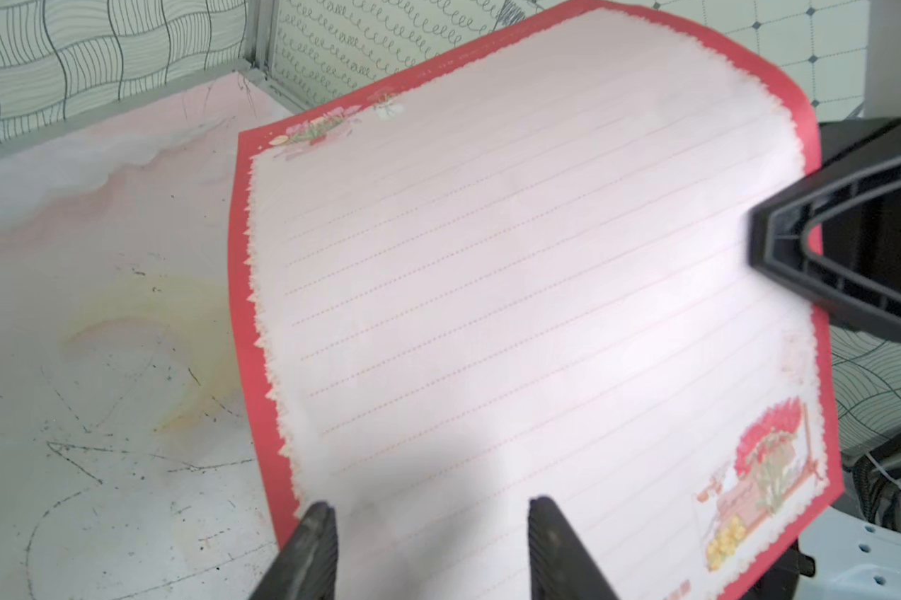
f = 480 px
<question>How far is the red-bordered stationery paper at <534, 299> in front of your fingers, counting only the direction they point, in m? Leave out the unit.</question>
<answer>0.04</answer>
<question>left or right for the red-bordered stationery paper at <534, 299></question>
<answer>right</answer>
